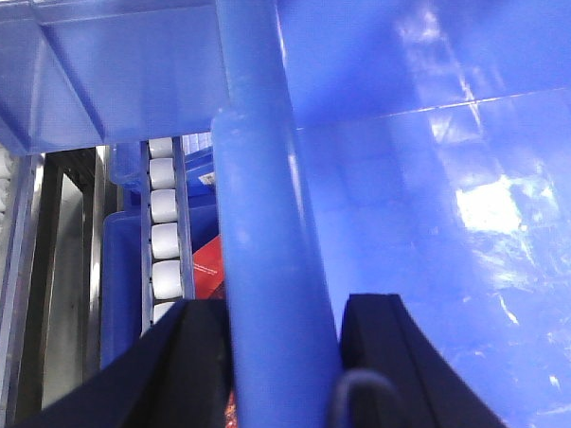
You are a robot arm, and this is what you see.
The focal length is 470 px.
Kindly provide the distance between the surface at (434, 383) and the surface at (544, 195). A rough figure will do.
about 0.26 m
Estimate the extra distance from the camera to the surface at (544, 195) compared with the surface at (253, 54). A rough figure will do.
about 0.17 m
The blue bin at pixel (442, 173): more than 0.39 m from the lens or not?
no
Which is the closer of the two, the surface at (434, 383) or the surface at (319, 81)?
the surface at (434, 383)
